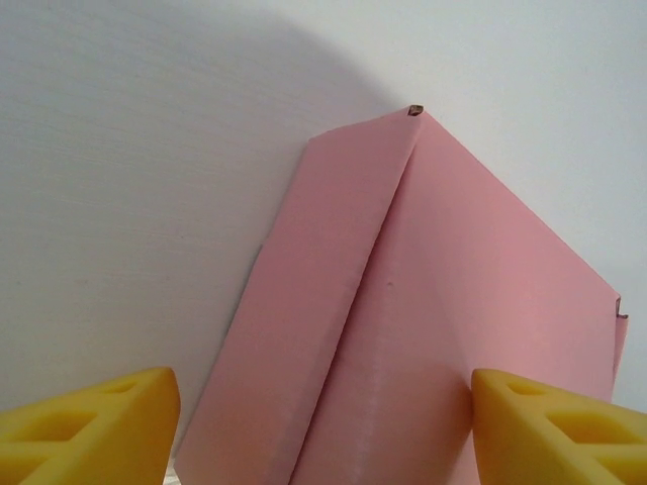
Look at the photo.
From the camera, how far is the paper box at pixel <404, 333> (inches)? 3.5 in.
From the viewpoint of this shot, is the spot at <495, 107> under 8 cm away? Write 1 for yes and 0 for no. 0
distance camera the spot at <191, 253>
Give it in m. 0.108 m.
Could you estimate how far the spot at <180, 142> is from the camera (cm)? 10.5 cm.
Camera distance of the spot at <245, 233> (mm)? 117 mm.
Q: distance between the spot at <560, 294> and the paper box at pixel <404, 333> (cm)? 7.9 cm.
